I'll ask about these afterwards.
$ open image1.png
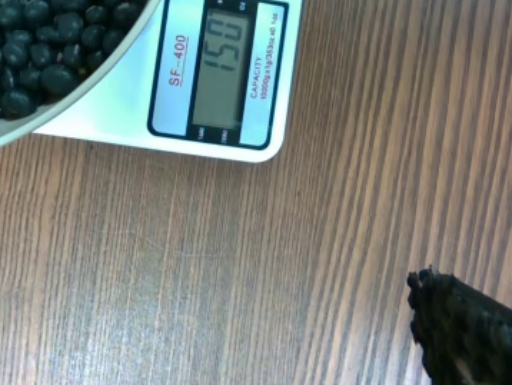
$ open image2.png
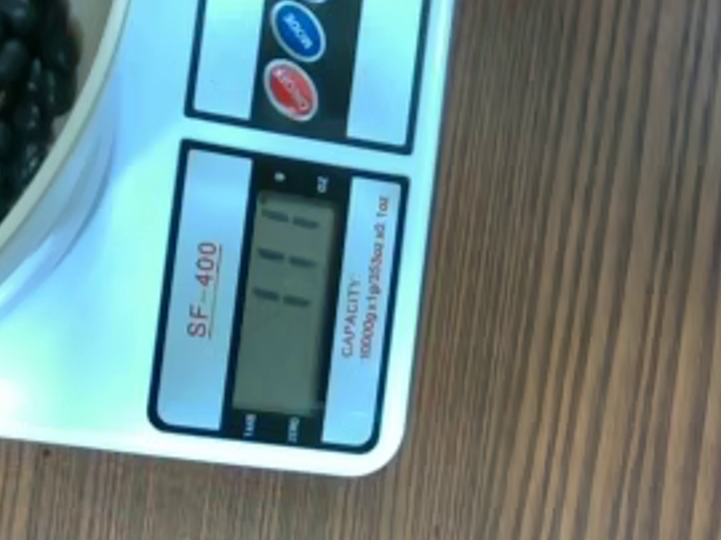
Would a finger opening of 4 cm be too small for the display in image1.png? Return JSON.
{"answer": false}
